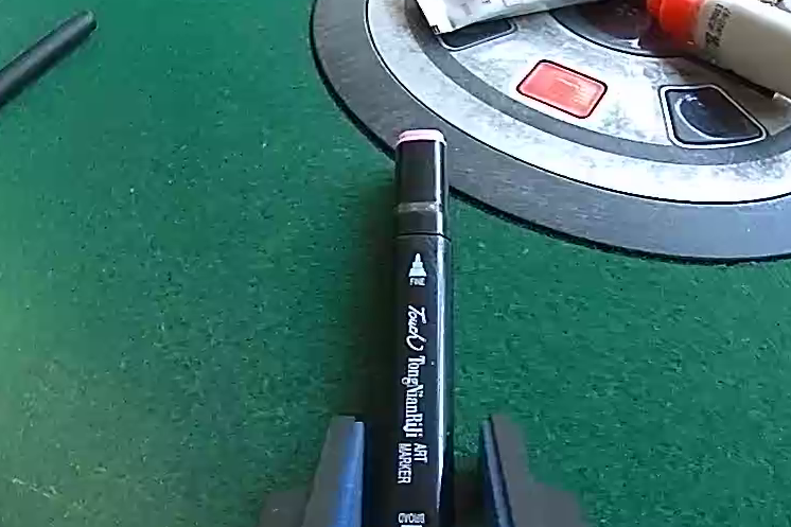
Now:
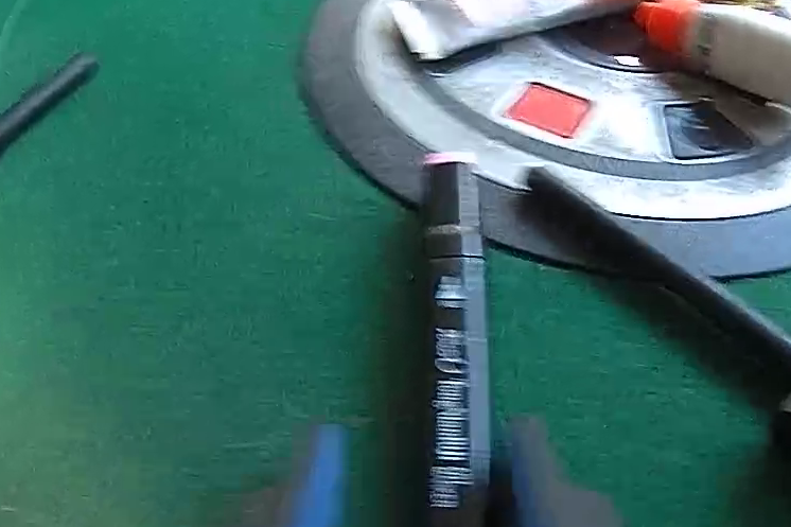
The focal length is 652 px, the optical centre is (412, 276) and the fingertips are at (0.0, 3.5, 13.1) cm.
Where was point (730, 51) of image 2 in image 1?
[738, 42]
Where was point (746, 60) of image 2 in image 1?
[755, 52]
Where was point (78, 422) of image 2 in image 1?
[86, 393]
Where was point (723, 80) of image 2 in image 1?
[730, 69]
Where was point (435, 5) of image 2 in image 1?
out of view
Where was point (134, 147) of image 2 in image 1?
[137, 109]
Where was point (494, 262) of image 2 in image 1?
[514, 236]
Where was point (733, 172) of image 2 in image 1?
[740, 158]
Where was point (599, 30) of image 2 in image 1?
[609, 12]
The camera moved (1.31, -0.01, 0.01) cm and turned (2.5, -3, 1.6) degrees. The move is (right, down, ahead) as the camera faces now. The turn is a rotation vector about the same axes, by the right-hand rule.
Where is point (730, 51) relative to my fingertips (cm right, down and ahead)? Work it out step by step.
In image 1: (738, 42)
Lens distortion: too large to triangulate
Depth ≈ 18.0 cm
Right of the camera ≈ 10.1 cm
Down from the camera ≈ -7.1 cm
From the fingertips = (right, down, depth) - fingertips = (10.1, -7.1, 18.0) - (0.0, 3.5, 13.1) = (10.1, -10.6, 4.9) cm
Between the fingers? no
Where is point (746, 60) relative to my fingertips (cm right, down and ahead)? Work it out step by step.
In image 1: (755, 52)
Lens distortion: too large to triangulate
Depth ≈ 17.7 cm
Right of the camera ≈ 10.5 cm
Down from the camera ≈ -6.8 cm
From the fingertips = (right, down, depth) - fingertips = (10.5, -6.8, 17.7) - (0.0, 3.5, 13.1) = (10.5, -10.3, 4.6) cm
Between the fingers? no
